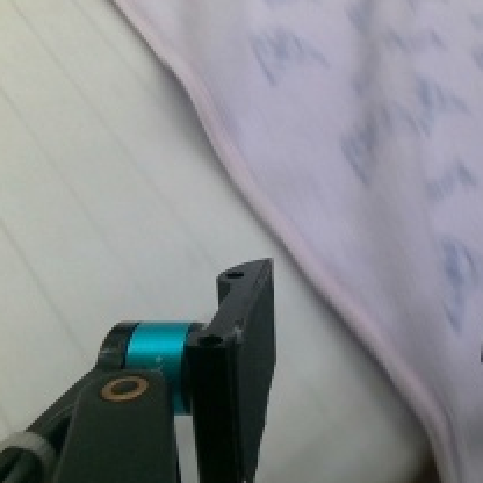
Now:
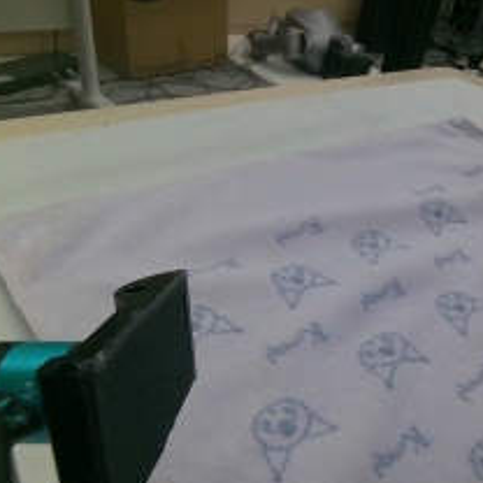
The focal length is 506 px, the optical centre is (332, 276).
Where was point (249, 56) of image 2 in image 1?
out of view
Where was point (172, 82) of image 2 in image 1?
out of view
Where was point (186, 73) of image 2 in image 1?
out of view
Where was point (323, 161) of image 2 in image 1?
out of view
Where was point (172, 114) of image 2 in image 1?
out of view
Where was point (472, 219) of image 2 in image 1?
out of view
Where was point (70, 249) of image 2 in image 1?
out of view
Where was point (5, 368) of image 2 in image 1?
on the gripper
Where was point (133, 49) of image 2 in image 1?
out of view
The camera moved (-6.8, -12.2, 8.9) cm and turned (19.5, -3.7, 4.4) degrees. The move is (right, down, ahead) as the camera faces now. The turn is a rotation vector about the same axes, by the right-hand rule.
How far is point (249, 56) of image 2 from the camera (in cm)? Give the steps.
Match in image 1: out of view, so can't triangulate
Depth ≈ 245.9 cm
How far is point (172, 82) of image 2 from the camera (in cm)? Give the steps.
Match in image 1: out of view, so can't triangulate
Depth ≈ 215.6 cm
